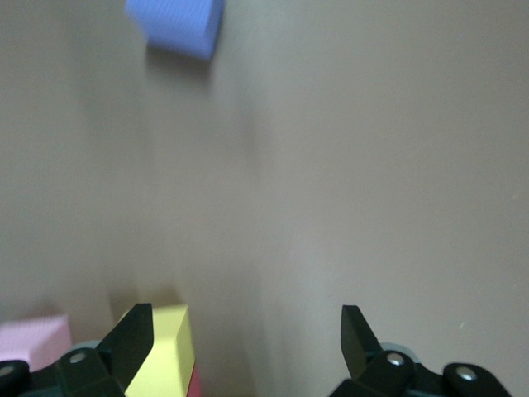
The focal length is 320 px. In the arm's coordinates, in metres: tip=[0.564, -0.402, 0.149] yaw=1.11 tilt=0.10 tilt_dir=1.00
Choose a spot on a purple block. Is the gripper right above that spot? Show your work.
Purple block: pixel (176, 25)
Going straight down, the gripper lands at: (241, 249)
Gap right in the picture ~ -0.044 m
Gap up in the picture ~ 0.186 m
Picture right, in the arm's axes = (cos(yaw), sin(yaw)) = (cos(1.11), sin(1.11)) = (0.445, 0.896)
Picture up, in the arm's axes = (-sin(yaw), cos(yaw)) = (-0.896, 0.445)
Move = gap right * picture right + gap up * picture up = -0.044 * (0.445, 0.896) + 0.186 * (-0.896, 0.445) = (-0.186, 0.043) m
Goal = tip + move = (0.564, -0.402) + (-0.186, 0.043) = (0.378, -0.359) m
Length of the move = sqrt((-0.186)**2 + 0.043**2) = 0.191 m
Lined up (within 0.02 m)? 0.191 >= 0.02, so no
